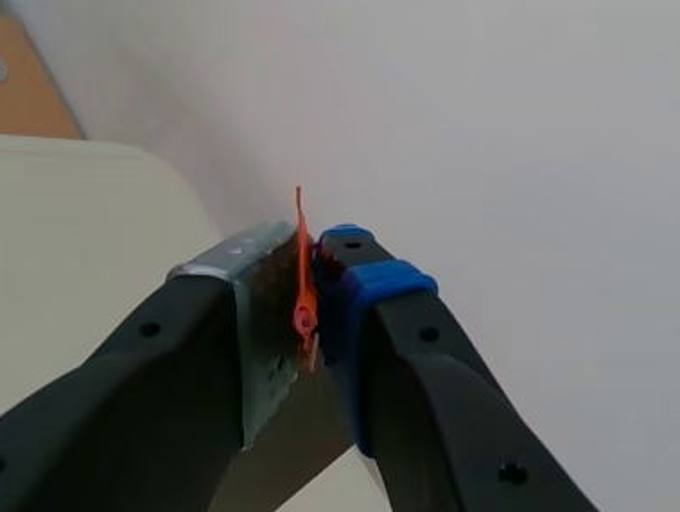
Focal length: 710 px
Q: Camera-to-point at 309,4 range, in millimetres? Leave out the unit.
A: 730
Q: For this image, determine the depth of the point at 576,437. (Unit: millimetres) Leave out the unit.
A: 614
Q: What depth does the camera see the orange handle located at 305,279 at, in millimetres? Leave out the unit.
A: 126
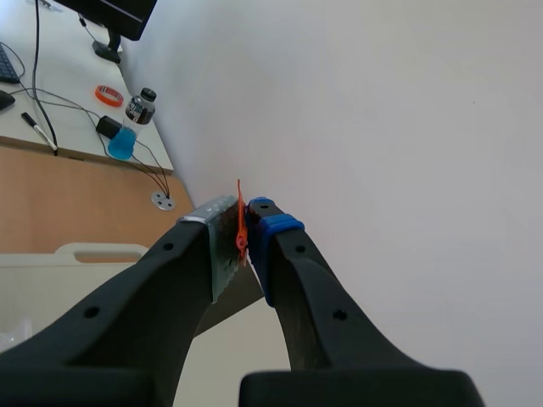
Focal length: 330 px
Q: Camera-to-small bottle located at 128,127 range, in millimetres? Leave out the unit.
A: 929
Q: For this image, determine the depth of the point at 433,115. (Unit: millimetres) Leave out the unit.
A: 578
Q: What depth does the camera see the point at 53,246 at, in millimetres? Leave out the unit.
A: 665
